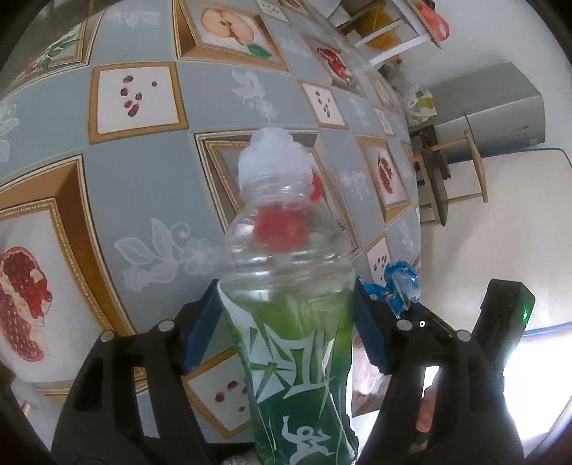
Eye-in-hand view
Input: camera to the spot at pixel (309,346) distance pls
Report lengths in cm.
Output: 7.8 cm
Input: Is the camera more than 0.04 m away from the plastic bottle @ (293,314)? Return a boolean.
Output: true
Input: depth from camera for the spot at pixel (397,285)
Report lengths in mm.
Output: 193 mm
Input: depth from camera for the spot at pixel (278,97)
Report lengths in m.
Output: 0.183 m
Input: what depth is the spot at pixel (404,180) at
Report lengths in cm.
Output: 36.0 cm
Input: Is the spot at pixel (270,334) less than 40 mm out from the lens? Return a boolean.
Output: false
